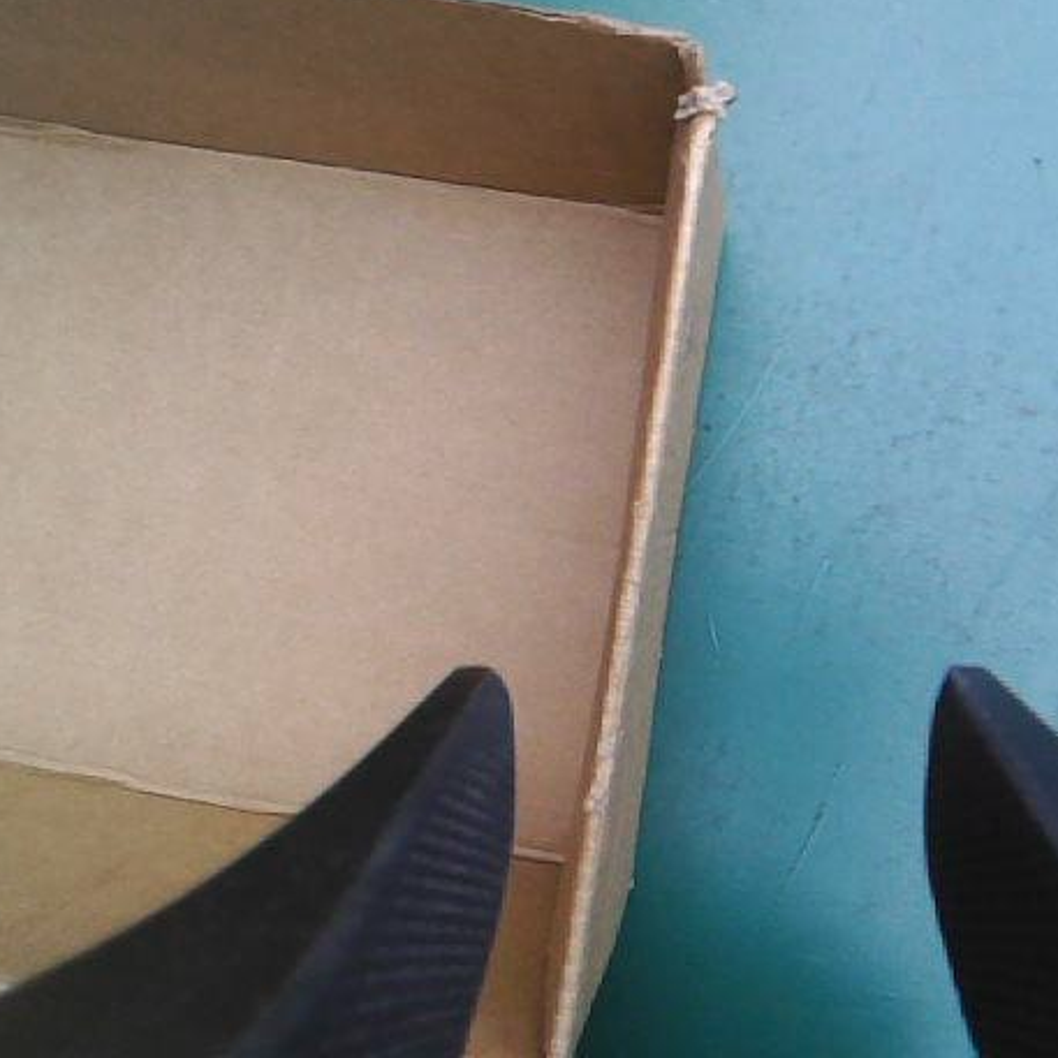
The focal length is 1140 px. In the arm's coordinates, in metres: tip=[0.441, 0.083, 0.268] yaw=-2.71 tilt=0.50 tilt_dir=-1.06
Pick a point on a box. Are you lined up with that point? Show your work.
Box: pixel (311, 413)
Where the gripper would land: (733, 661)
Gap right in the picture ≈ -0.119 m
Gap up in the picture ≈ 0.066 m
Picture right, in the arm's axes = (cos(yaw), sin(yaw)) = (cos(-2.71), sin(-2.71)) = (-0.908, -0.418)
Picture up, in the arm's axes = (-sin(yaw), cos(yaw)) = (0.418, -0.908)
Move = gap right · picture right + gap up · picture up = -0.119 · (-0.908, -0.418) + 0.066 · (0.418, -0.908) = (0.136, -0.010) m
New position = tip + move = (0.441, 0.083) + (0.136, -0.010) = (0.577, 0.073) m
Distance to move = √(0.136² + (-0.010)²) = 0.136 m
Lined up (within 0.02 m)? 0.136 ≥ 0.02, so no
